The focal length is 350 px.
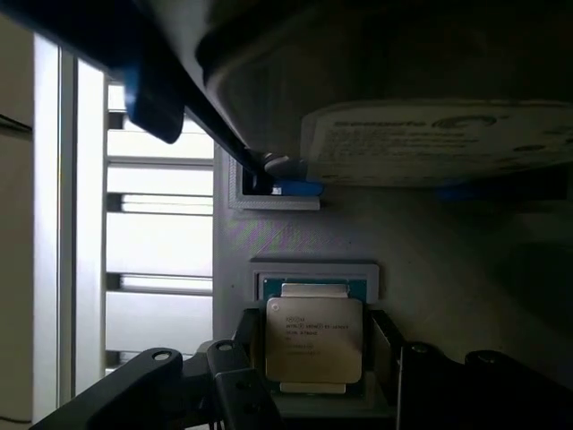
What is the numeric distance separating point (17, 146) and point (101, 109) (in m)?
0.999

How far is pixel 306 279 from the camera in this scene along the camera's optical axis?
0.151 metres

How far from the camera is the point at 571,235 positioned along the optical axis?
155 mm

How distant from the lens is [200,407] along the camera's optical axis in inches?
3.80

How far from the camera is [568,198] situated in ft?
0.396

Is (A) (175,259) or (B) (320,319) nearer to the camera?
(B) (320,319)

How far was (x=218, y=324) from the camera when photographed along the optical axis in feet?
0.530

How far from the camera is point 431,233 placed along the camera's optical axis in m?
0.158

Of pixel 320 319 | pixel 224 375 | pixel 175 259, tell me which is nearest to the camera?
pixel 224 375

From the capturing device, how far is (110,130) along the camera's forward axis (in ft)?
0.555

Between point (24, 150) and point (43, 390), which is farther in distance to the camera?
point (24, 150)

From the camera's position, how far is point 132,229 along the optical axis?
0.170 meters

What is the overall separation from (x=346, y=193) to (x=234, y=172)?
58mm

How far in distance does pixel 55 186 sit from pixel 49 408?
10.8 centimetres

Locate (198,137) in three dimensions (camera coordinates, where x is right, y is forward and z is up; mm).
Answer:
(-42, 167, 39)

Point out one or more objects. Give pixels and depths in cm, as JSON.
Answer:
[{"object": "recessed holder", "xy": [313, 270], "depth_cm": 15.1}, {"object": "cpu", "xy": [313, 336], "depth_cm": 14.5}]

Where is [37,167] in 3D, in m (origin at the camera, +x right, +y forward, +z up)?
(-0.119, 0.166, 0.024)

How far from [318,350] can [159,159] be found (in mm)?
113
